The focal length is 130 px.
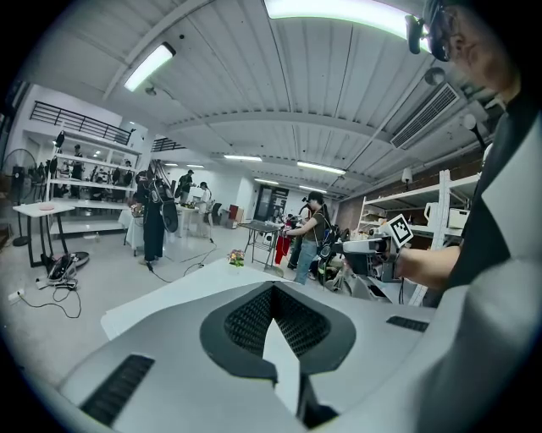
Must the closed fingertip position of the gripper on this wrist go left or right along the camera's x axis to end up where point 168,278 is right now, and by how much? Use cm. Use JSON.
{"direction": "left", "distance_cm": 145.4}

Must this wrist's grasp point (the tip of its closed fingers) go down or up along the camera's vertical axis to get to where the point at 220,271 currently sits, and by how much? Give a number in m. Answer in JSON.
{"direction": "down", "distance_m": 0.277}

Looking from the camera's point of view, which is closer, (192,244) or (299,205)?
(192,244)

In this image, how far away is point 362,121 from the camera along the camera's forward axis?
4.992ft

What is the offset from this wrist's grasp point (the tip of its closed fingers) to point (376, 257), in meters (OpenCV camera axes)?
(0.248, 0.042, 0.143)

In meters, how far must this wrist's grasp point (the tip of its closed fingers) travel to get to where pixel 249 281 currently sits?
0.693

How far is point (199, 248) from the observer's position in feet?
8.929

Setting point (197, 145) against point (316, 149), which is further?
point (197, 145)

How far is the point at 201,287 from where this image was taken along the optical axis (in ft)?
1.732

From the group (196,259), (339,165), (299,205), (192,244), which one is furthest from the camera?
(299,205)

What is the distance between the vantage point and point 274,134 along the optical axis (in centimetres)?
272.8

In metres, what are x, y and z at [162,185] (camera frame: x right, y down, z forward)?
(-1.609, -0.486, 1.517)

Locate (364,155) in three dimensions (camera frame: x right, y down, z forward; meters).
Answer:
(2.195, -1.496, 2.434)

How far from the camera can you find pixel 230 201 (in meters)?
4.679

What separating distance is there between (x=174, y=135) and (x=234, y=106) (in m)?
2.495

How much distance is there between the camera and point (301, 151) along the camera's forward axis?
330.1cm

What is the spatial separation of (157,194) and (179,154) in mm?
4571

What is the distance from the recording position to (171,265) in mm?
1718

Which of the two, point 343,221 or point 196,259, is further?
point 343,221

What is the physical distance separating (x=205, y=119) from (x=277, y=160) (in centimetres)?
247.4

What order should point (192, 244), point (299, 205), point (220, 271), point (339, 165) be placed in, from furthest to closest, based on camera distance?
point (299, 205) > point (339, 165) > point (192, 244) > point (220, 271)

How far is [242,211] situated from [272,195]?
4.076ft

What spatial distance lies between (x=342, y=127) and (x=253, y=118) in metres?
1.581

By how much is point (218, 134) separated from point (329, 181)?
407.6 cm

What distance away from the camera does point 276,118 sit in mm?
1921

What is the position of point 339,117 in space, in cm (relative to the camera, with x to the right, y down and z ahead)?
(112.5, -168.7, 164.0)

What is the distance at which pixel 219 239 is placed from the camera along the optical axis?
12.008ft
